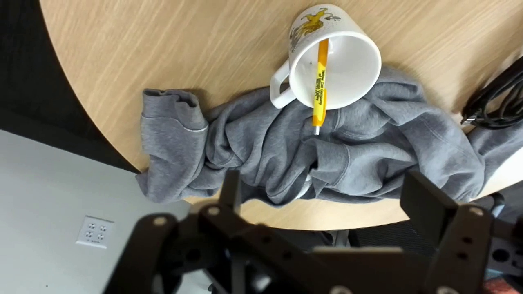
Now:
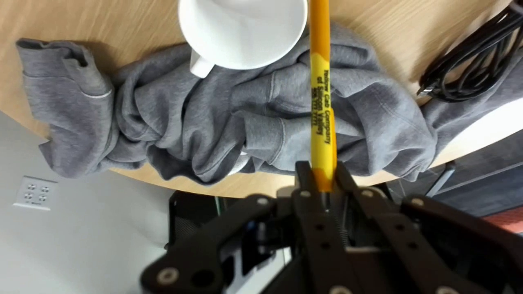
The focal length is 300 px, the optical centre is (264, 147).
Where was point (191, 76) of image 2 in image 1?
[273, 111]
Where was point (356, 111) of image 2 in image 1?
[408, 139]
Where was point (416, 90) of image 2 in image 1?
[459, 120]
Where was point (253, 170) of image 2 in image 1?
[313, 196]
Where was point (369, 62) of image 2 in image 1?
[418, 96]
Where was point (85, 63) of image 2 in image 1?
[193, 105]
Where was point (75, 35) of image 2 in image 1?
[184, 84]
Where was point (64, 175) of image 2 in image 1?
[154, 200]
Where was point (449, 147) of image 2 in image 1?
[496, 175]
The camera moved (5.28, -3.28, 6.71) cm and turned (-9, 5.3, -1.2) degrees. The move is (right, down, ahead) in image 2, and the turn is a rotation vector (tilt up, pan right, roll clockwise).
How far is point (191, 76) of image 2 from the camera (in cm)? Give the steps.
Same point in image 1: (273, 111)
Lens distortion: small
Corrected for the turn = (273, 111) rotated by (9, -5.3, 1.2) degrees = (246, 62)
Parallax in x = 246 - 191 = 55 px
Pixels from centre = 246 - 264 = -18 px
Depth = (focal length * move right - pixels from centre * move ahead) / parallax = (300 * 5.28 - (-18) * 6.71) / 55 = (1584 - (-120.78)) / 55 = 1704.78 / 55 = 31.0 cm
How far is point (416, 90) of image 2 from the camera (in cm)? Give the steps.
Same point in image 1: (459, 120)
Lens distortion: small
Corrected for the turn = (459, 120) rotated by (9, -5.3, 1.2) degrees = (427, 78)
Parallax in y = 78 - 90 = -12 px
Pixels from centre = 78 - 147 = -69 px
Depth = (focal length * move down - pixels from centre * move ahead) / parallax = (300 * (-3.28) - (-69) * 6.71) / (-12) = (-984 - (-462.99)) / (-12) = -521.01 / (-12) = 43.4 cm
